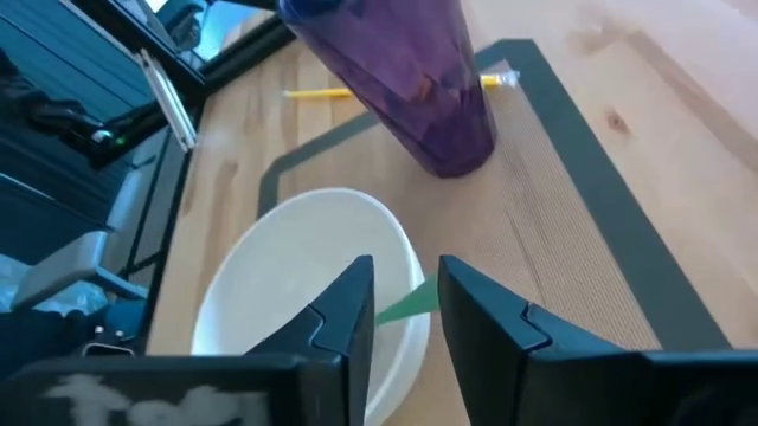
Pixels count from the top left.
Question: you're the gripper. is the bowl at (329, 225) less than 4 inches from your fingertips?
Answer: No.

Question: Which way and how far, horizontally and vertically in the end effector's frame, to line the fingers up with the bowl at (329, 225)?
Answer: Left: 1.6 inches; down: 1.6 inches.

